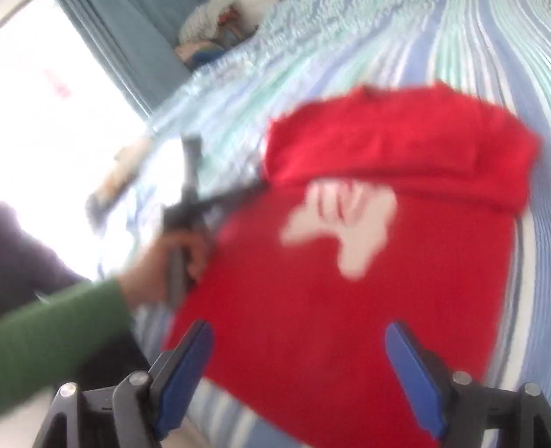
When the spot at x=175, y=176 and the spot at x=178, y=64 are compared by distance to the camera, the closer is the spot at x=175, y=176.
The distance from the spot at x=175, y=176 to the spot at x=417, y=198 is 27 cm.
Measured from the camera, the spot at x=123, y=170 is 79 cm away.
